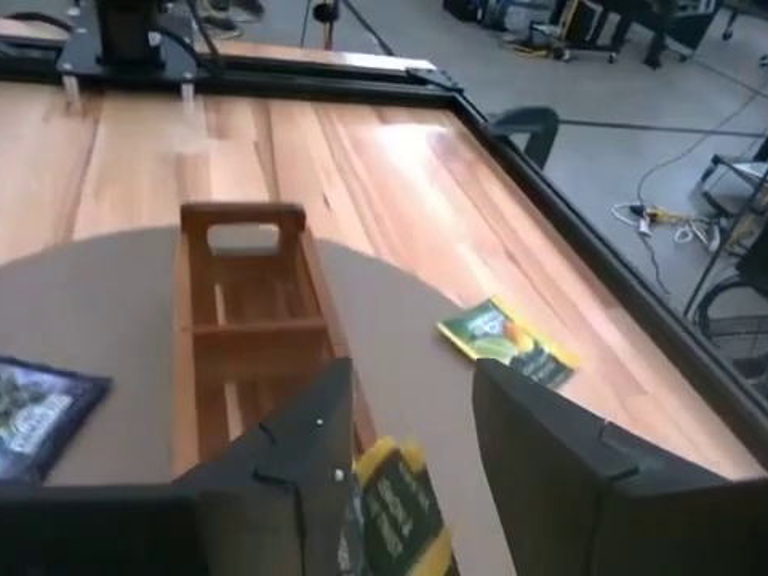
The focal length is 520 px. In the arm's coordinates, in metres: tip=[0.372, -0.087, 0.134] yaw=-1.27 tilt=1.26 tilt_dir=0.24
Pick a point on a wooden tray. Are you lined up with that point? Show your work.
Wooden tray: at (258, 333)
Going straight down, the gripper lands at: (355, 562)
Offset right in the picture ≈ -0.049 m
Offset up in the picture ≈ 0.106 m
Picture right, in the arm's axes = (cos(yaw), sin(yaw)) = (cos(-1.27), sin(-1.27)) = (0.296, -0.955)
Picture up, in the arm's axes = (-sin(yaw), cos(yaw)) = (0.955, 0.296)
Move = offset right × picture right + offset up × picture up = -0.049 × (0.296, -0.955) + 0.106 × (0.955, 0.296) = (0.087, 0.078) m
New position = tip + move = (0.372, -0.087) + (0.087, 0.078) = (0.459, -0.009) m
Length of the move = √(0.087² + 0.078²) = 0.117 m
Lined up (within 0.02 m)? 0.117 ≥ 0.02, so no
